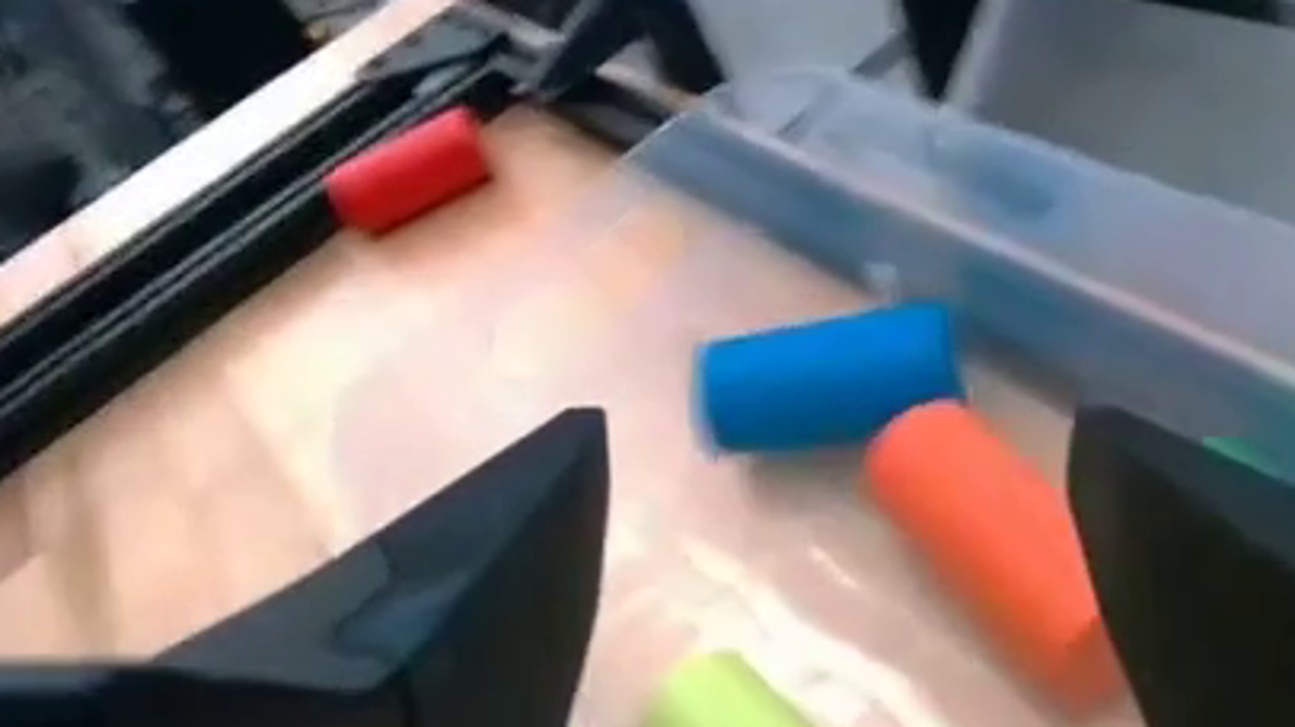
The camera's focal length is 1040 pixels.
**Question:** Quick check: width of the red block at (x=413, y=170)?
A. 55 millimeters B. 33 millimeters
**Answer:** B. 33 millimeters

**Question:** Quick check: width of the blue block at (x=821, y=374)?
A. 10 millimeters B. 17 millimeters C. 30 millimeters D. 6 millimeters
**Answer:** C. 30 millimeters

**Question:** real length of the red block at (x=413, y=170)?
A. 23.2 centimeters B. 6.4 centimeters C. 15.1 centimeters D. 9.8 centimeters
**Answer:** B. 6.4 centimeters

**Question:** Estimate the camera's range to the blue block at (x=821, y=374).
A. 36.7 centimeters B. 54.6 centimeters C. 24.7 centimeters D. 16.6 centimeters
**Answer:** C. 24.7 centimeters

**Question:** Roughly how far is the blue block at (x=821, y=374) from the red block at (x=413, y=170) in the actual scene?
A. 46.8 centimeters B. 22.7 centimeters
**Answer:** B. 22.7 centimeters

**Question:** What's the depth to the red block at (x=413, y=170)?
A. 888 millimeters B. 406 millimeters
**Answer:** B. 406 millimeters

